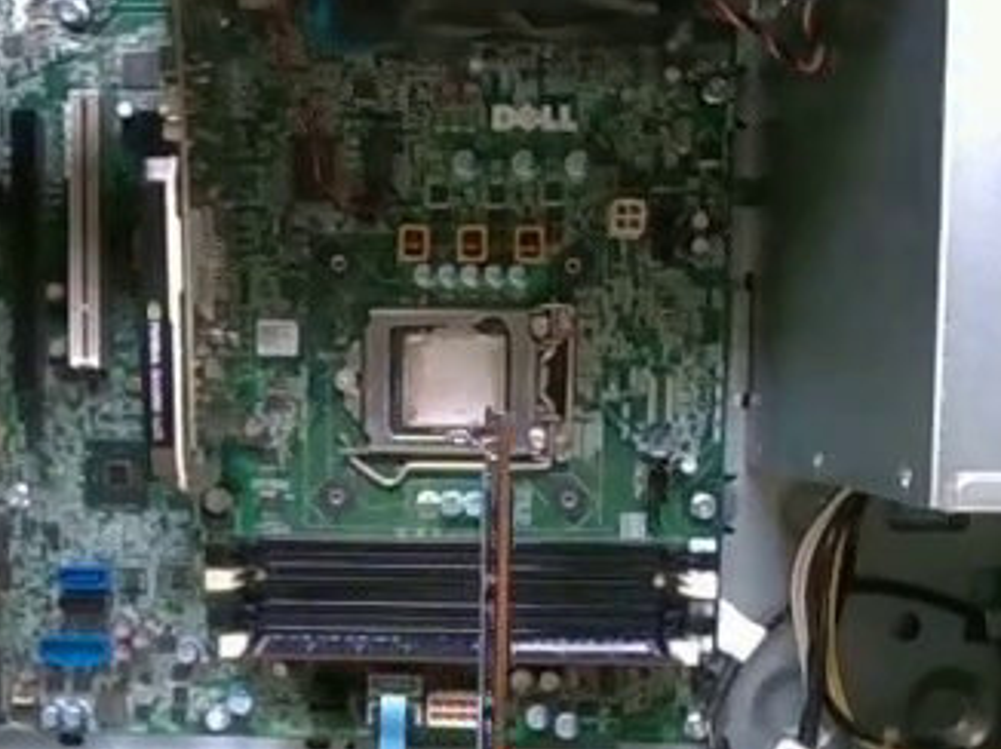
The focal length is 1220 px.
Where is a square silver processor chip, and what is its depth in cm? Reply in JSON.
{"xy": [449, 376], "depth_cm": 38.7}
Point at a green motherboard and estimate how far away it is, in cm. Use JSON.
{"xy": [437, 237], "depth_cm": 38.8}
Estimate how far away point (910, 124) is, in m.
0.260
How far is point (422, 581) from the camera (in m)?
0.391
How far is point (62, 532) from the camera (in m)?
0.399
